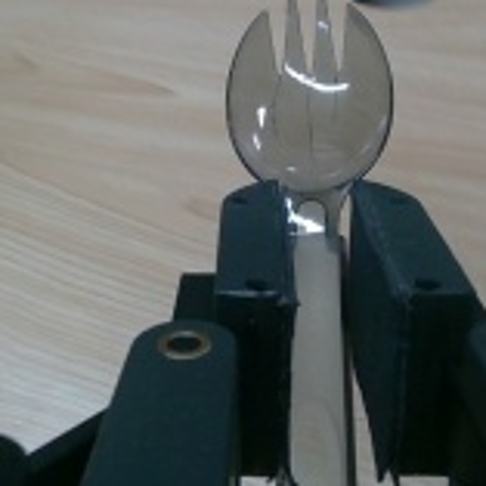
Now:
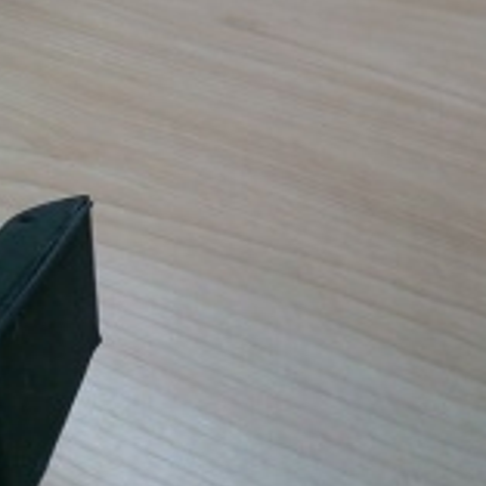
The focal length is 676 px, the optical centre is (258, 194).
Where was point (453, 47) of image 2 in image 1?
[468, 232]
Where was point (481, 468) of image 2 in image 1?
out of view
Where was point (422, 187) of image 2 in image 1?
hidden
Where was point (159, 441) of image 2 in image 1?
out of view
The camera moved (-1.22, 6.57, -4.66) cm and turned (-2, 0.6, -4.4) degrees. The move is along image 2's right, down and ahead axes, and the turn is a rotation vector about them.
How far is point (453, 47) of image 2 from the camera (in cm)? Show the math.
Match in image 1: (468, 232)
Lens distortion: small
With the camera's turn undone = (468, 232) rotated by (2, -0.6, 4.4) degrees = (457, 224)
Parallax in y = 224 - 47 = 177 px
Pixels from centre = 224 - 194 = 30 px
Depth = (focal length · move down - pixels from centre · move ahead) / parallax = (676 · 6.57 - 30 · (-4.66)) / 177 = (4441.32 - (-139.8)) / 177 = 4581.12 / 177 = 25.9 cm
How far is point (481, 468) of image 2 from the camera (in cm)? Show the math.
Match in image 1: out of view, so can't triangulate
Estimated depth ≈ 15.6 cm
